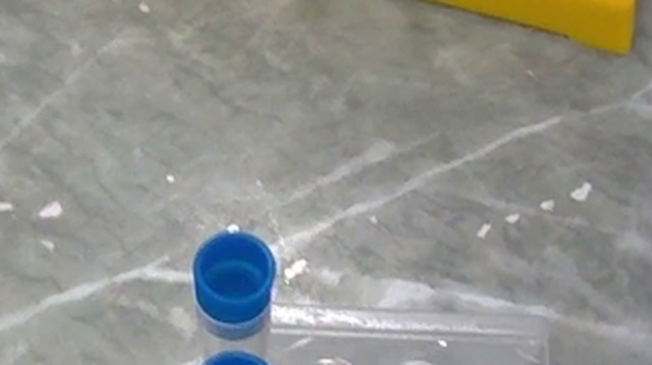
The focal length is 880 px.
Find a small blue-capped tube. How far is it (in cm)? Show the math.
Pixel: (235, 271)
Edges: (196, 293), (271, 293)
Size in the image = 271 - 196 = 75 px
Actual size ≈ 1.2 cm
Depth = focal length * actual size / size in the image = 880 * 1.2 / 75 = 14.1 cm
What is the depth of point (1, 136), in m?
0.244
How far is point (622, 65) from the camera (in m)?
0.256
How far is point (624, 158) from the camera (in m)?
0.245
